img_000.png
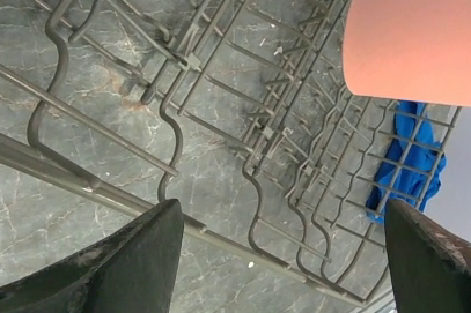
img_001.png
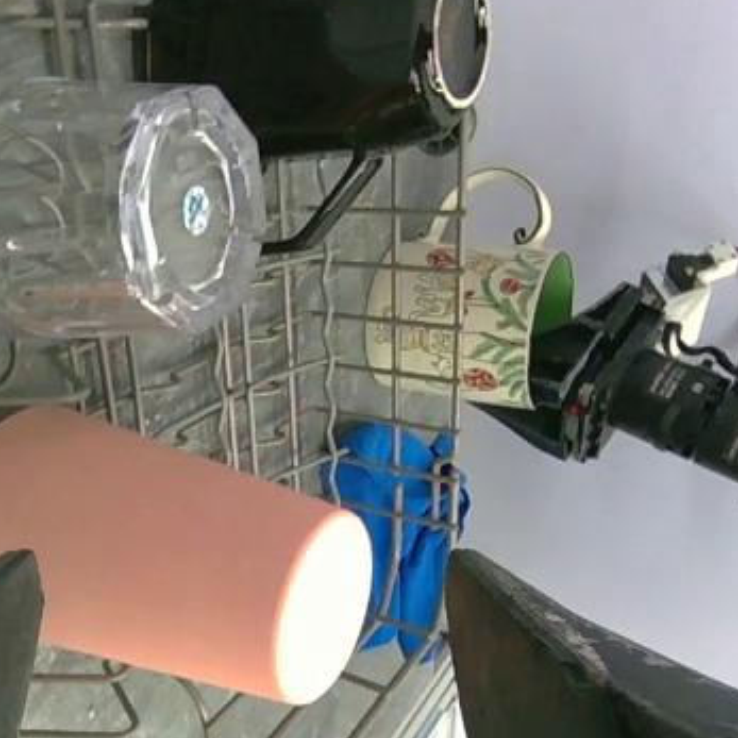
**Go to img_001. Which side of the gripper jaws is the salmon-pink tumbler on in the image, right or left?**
Left.

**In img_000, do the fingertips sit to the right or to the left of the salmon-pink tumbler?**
Left.

